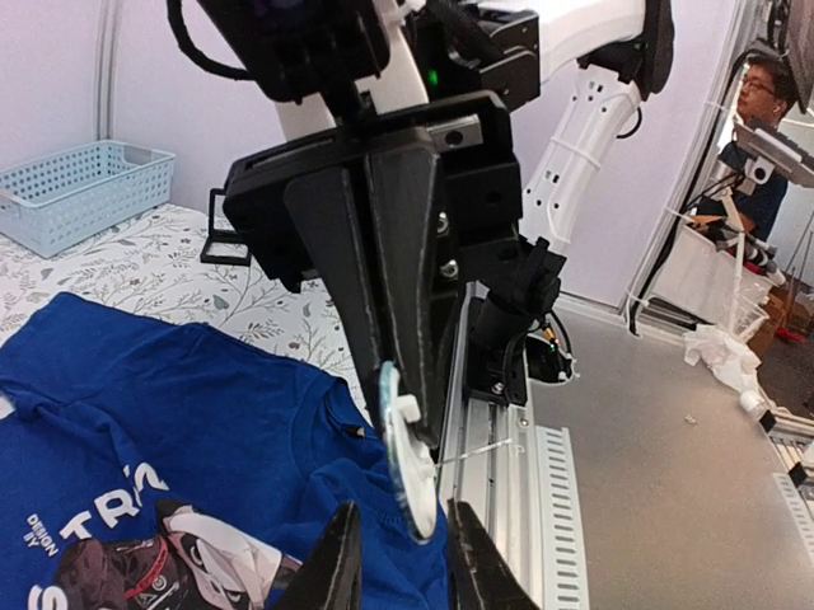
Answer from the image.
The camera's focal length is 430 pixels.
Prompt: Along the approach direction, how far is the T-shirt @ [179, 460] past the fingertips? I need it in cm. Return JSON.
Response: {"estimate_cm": 14.0}

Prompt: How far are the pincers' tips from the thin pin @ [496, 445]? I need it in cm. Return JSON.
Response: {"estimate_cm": 30.9}

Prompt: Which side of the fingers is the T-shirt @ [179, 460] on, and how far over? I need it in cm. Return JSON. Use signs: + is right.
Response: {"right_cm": -16.9}

